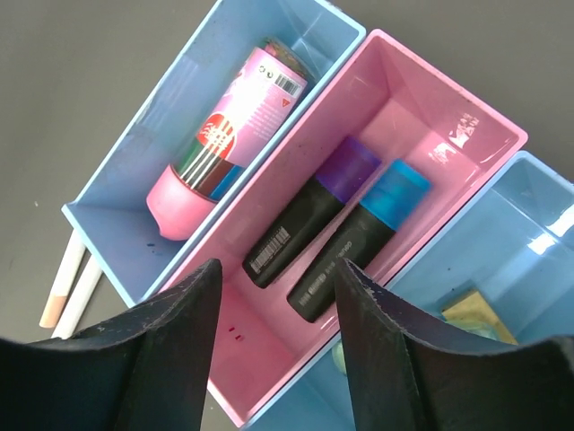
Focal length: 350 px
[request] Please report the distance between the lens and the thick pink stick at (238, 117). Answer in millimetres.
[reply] ~191 millimetres
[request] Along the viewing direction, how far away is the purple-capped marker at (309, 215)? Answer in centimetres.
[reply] ~20.8 centimetres
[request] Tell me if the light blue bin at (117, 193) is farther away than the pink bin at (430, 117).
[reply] yes
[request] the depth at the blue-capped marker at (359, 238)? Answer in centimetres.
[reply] ~19.5 centimetres
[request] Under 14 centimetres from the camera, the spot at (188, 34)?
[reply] no
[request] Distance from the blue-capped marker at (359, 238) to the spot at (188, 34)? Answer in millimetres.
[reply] ~197 millimetres
